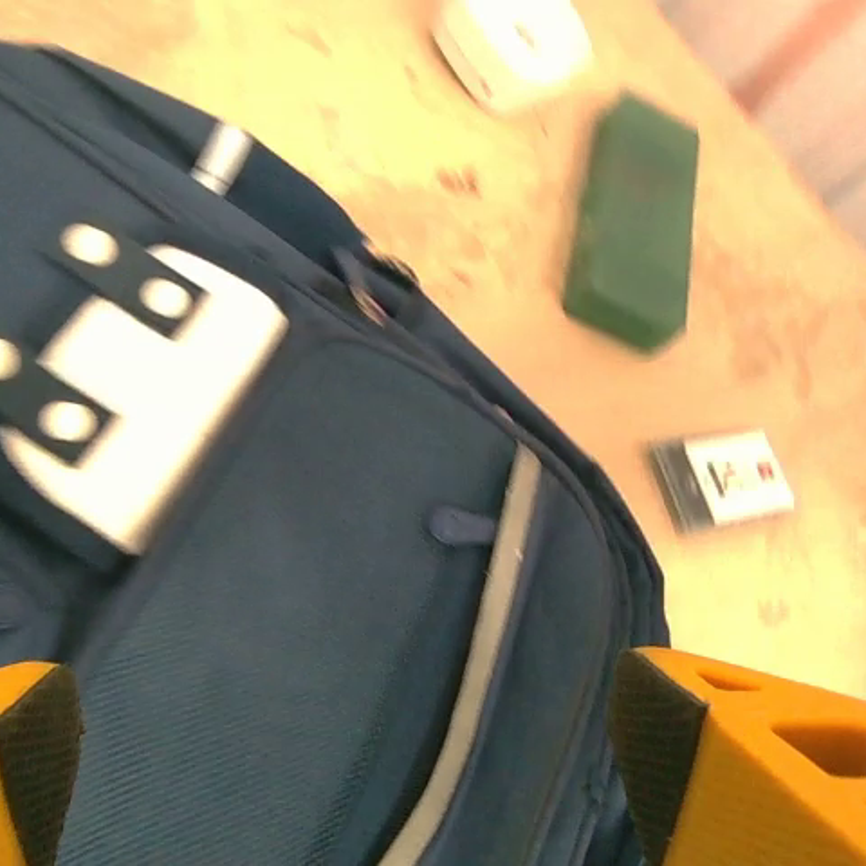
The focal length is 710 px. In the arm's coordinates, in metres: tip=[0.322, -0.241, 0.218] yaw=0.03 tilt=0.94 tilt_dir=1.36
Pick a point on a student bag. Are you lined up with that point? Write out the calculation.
Student bag: pixel (304, 616)
Going straight down, the gripper lands at: (193, 730)
Gap right in the picture ≈ 0.034 m
Gap up in the picture ≈ 0.036 m
Picture right, in the arm's axes = (cos(yaw), sin(yaw)) = (cos(0.03), sin(0.03)) = (1.000, 0.030)
Picture up, in the arm's axes = (-sin(yaw), cos(yaw)) = (-0.030, 1.000)
Move = gap right · picture right + gap up · picture up = 0.034 · (1.000, 0.030) + 0.036 · (-0.030, 1.000) = (0.033, 0.037) m
Goal = tip + move = (0.322, -0.241) + (0.033, 0.037) = (0.355, -0.204) m
Distance to move = √(0.033² + 0.037²) = 0.050 m
Lined up (within 0.02 m)? 0.050 ≥ 0.02, so no
